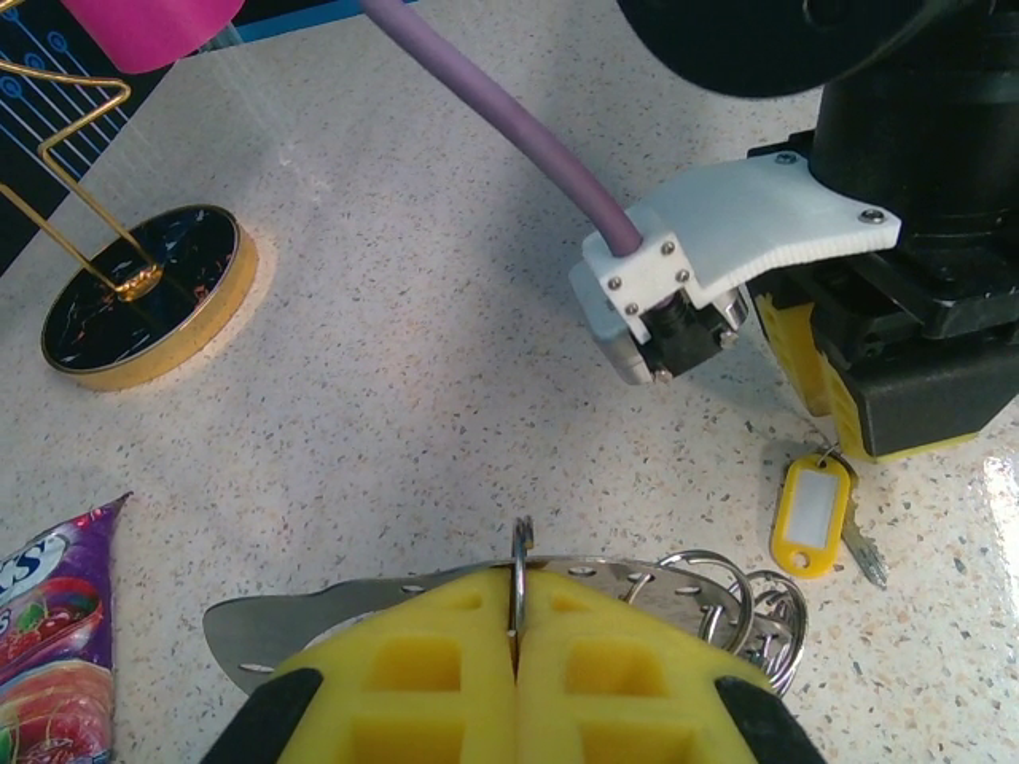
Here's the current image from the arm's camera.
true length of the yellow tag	48 millimeters
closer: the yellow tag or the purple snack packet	The yellow tag
